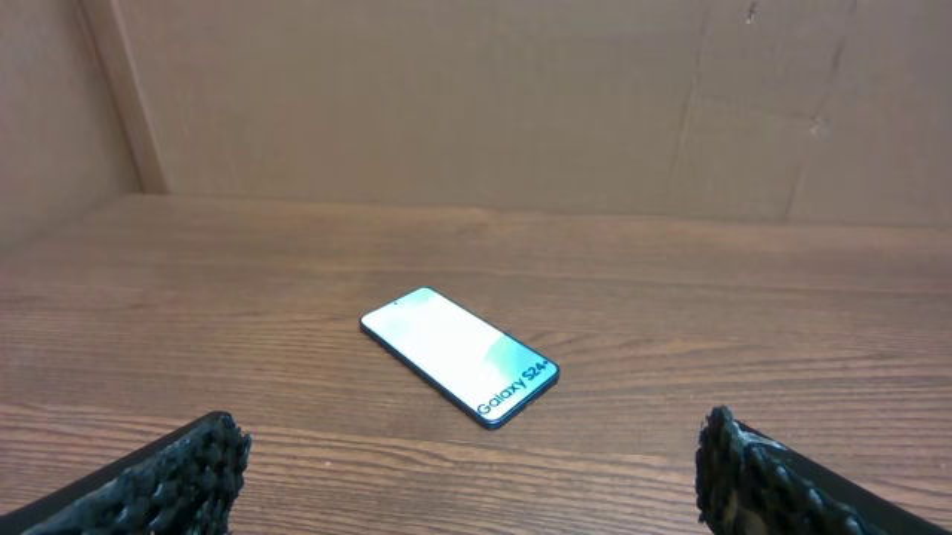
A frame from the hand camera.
> From the fingertips, how far forward (along the gripper axis) is the phone?
A: 0.345 m B: 0.217 m
B
